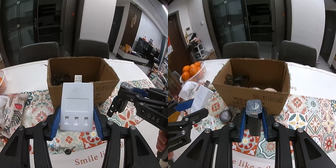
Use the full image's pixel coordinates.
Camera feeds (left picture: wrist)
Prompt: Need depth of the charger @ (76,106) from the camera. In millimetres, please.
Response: 108 millimetres

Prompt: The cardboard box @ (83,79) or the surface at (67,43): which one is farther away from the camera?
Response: the surface at (67,43)

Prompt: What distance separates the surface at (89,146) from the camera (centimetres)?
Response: 22 centimetres

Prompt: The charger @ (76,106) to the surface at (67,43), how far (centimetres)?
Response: 162 centimetres

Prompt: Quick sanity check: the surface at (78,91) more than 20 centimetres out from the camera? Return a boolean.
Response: false

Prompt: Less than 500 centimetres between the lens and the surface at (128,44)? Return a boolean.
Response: true

